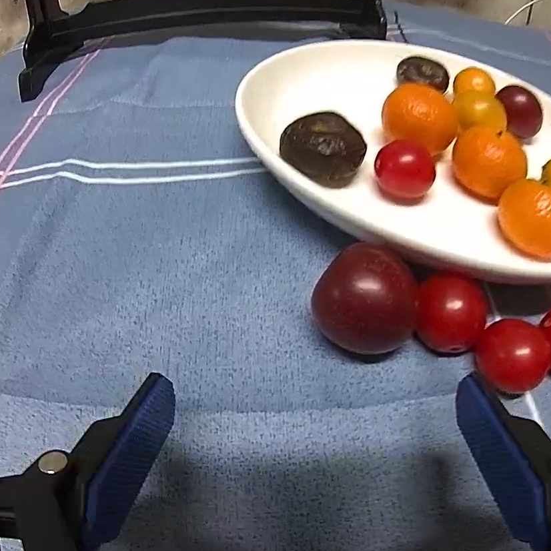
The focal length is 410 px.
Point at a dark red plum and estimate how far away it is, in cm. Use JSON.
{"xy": [365, 297], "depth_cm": 13.4}
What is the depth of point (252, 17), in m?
0.35
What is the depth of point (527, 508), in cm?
6.4
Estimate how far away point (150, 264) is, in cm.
17.2
